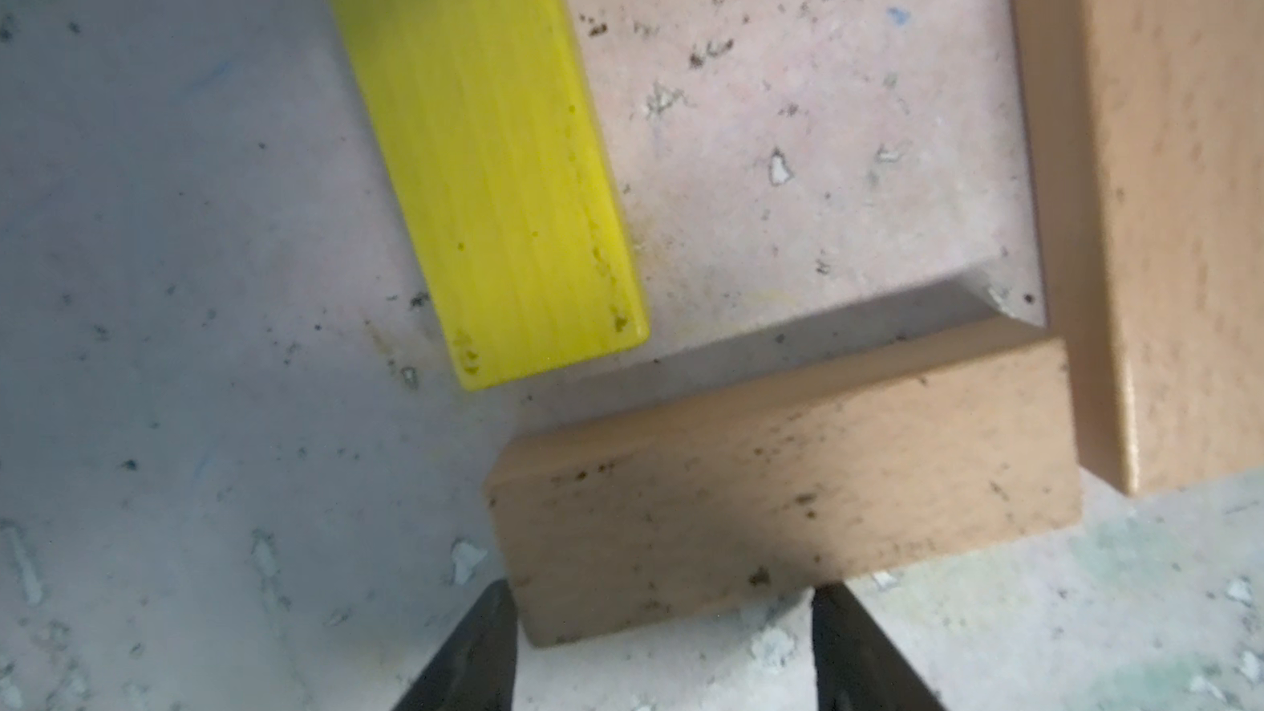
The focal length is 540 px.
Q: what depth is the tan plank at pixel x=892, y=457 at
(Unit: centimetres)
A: ~8.0 cm
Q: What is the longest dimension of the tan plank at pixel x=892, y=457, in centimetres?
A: ~8.6 cm
